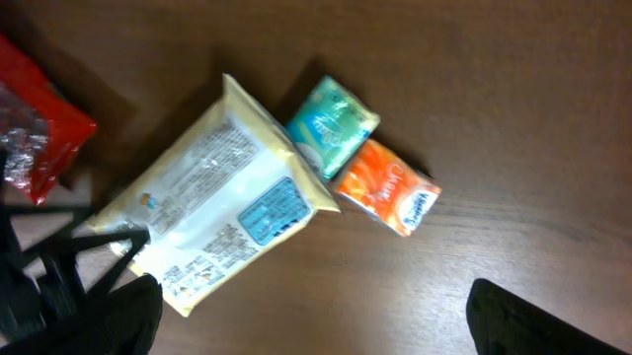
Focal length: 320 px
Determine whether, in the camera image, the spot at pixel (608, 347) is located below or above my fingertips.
Below.

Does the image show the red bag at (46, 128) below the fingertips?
No.

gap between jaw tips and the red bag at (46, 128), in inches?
11.4 in.

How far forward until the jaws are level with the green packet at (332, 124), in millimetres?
166 mm.

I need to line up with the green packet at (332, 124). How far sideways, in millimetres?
Right 13 mm.

